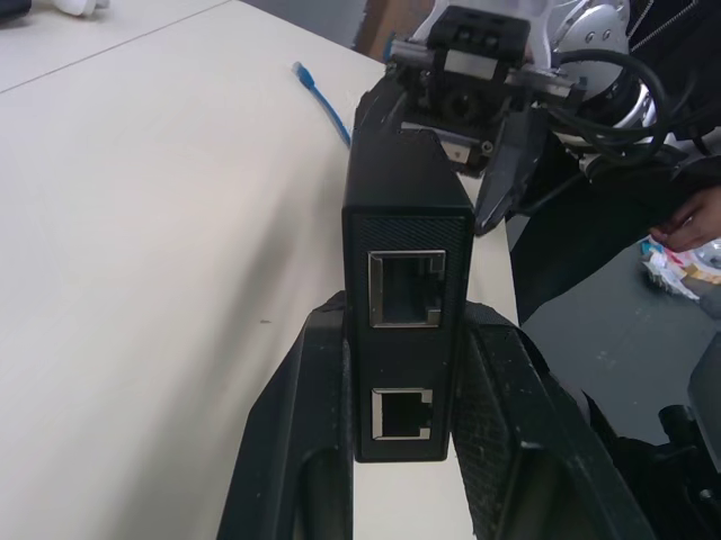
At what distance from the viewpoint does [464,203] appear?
0.233 feet

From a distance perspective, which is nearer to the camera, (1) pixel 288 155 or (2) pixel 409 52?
(2) pixel 409 52

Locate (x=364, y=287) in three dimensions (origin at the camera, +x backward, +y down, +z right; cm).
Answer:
(-7.5, 0.3, 0.1)

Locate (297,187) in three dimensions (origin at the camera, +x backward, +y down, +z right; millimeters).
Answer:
(-329, -63, -46)

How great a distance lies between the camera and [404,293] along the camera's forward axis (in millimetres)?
75

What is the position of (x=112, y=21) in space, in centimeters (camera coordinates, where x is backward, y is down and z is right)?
(-40.2, -23.0, -22.7)

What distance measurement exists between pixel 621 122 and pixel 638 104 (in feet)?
0.046

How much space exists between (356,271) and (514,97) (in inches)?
5.03

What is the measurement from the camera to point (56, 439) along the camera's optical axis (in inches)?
6.37

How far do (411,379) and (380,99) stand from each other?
0.135 m

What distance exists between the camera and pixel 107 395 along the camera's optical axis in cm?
17.9

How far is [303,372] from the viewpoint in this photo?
67mm

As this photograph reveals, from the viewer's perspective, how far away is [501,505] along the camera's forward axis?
0.063m

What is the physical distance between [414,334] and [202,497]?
13.6 centimetres

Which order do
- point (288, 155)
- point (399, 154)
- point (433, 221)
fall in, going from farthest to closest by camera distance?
point (288, 155) > point (399, 154) > point (433, 221)

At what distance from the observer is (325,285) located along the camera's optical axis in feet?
0.886

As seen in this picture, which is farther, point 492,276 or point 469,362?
point 492,276

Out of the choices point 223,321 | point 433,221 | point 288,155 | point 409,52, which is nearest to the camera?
point 433,221

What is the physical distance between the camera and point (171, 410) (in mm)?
185

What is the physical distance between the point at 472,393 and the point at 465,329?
1.1 centimetres

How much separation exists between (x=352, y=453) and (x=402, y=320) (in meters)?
0.023

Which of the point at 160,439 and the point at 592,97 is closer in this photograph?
the point at 160,439

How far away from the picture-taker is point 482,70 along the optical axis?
161mm
